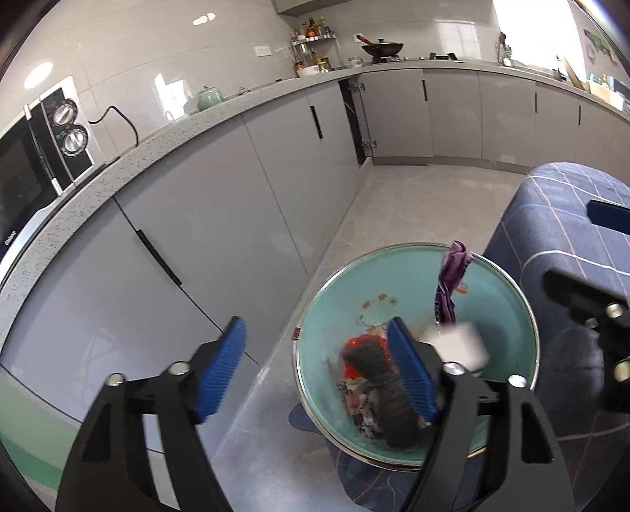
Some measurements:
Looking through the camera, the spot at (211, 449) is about 52.7 centimetres away.
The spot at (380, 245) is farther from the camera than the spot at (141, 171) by 79.1 centimetres.
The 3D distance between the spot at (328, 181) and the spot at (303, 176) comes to 21.8 centimetres.
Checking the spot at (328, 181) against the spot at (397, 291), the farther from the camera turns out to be the spot at (328, 181).
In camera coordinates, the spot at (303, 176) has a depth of 84.0 centimetres.
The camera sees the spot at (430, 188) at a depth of 134.8 centimetres.
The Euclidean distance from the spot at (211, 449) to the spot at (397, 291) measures 73.5 centimetres.
